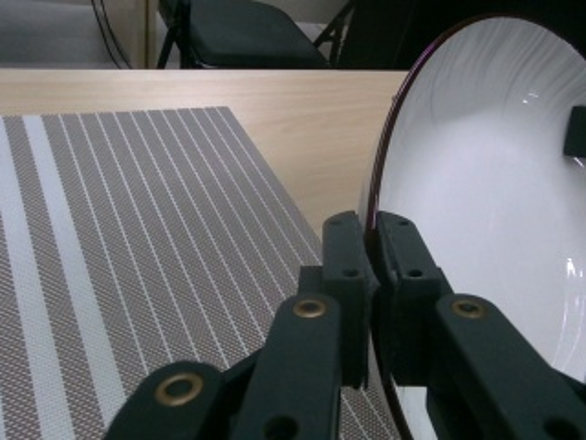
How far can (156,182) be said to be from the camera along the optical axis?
0.986 feet

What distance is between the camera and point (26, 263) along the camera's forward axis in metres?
0.235

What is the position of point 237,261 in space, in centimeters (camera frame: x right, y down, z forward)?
(-3.7, 2.8, 27.0)

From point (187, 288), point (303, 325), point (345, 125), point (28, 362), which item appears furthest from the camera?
point (345, 125)

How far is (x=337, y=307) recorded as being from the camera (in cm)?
7.1

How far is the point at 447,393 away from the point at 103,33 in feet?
5.822

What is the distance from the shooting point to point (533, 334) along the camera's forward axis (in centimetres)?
16.7

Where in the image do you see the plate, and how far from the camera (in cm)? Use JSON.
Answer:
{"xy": [526, 228], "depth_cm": 17.5}

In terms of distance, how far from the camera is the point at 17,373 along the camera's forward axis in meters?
0.196

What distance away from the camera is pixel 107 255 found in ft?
0.820

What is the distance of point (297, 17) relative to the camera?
65.98 inches

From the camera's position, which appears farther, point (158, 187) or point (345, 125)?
point (345, 125)

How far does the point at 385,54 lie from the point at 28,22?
53.79 inches

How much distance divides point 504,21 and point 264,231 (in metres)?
0.200

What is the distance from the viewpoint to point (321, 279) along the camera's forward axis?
8.6 cm

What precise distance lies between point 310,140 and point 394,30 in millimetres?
1316

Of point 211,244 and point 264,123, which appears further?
point 264,123

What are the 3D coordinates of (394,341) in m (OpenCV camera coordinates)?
(0.020, 0.024, 0.076)
